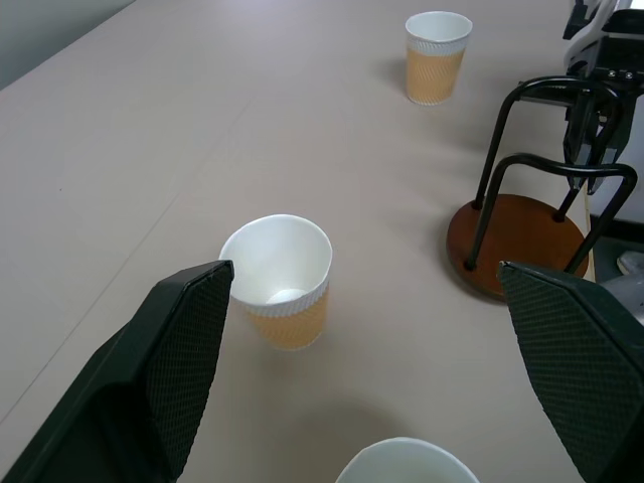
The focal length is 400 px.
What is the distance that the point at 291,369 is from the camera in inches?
11.52

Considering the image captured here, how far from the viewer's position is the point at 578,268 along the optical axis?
0.948ft

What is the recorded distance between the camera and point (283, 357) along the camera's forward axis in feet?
0.98

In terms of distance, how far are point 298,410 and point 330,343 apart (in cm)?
5.4

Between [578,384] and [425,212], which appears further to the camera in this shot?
[425,212]

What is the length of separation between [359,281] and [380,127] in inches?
8.11

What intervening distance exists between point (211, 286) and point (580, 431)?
7.7 cm

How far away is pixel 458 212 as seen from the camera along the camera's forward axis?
1.142ft

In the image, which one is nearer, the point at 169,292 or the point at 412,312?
the point at 169,292

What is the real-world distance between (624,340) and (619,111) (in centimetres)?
25.2

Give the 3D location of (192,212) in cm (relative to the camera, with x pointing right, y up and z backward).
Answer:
(-13.1, 3.1, -40.1)

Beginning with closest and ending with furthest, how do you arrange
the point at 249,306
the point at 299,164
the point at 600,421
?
the point at 600,421
the point at 249,306
the point at 299,164

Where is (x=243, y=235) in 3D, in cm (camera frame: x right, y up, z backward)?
(-5.3, 0.5, -26.9)

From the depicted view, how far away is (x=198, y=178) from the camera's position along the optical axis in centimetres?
43.1

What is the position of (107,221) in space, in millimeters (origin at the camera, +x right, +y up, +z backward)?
(-221, 22, -404)

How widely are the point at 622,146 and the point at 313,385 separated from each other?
10.57 inches

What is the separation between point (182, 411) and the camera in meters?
0.07

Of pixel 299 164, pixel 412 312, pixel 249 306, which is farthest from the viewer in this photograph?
pixel 299 164

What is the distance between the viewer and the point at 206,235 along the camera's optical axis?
381mm

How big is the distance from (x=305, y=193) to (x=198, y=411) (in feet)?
1.09

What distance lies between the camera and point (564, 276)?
0.08 metres

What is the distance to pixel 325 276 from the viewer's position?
242mm
